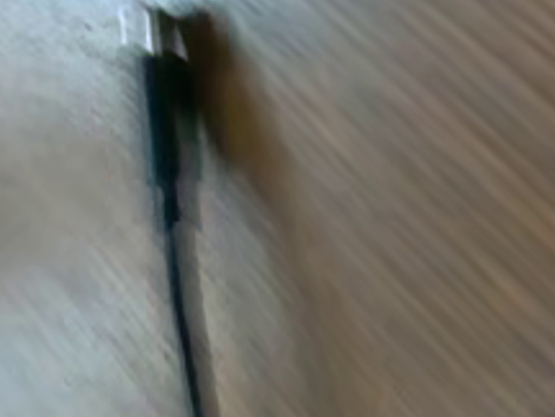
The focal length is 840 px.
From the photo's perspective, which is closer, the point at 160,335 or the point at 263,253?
the point at 263,253

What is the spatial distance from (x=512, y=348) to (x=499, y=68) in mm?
32

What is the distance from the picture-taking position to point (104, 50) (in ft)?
0.44

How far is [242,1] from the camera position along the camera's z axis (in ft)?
0.37

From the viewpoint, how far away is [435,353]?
0.345 ft

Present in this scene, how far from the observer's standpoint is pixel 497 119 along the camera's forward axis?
0.09m

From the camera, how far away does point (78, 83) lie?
14.1 cm

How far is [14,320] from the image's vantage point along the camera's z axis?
0.18 metres

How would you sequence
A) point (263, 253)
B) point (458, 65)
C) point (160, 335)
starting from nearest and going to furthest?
point (458, 65)
point (263, 253)
point (160, 335)

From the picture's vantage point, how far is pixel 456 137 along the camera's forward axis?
96mm

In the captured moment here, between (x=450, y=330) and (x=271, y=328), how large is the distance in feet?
0.10

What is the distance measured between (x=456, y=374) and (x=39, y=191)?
0.09m

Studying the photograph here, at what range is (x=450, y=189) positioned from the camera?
9.8cm

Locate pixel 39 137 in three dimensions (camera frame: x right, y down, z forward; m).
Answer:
(-0.044, -0.013, 0.153)

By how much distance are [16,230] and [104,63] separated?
0.05 m

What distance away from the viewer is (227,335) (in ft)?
0.43

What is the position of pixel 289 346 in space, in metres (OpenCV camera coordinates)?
(0.001, 0.020, 0.122)

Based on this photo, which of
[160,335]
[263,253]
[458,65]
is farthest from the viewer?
[160,335]

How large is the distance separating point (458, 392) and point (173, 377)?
56 millimetres

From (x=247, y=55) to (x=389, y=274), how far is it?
0.04 m

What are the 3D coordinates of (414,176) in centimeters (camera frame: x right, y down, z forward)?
(1.6, -0.4, 10.1)

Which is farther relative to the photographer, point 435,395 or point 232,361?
point 232,361

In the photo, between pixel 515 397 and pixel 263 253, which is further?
pixel 263 253
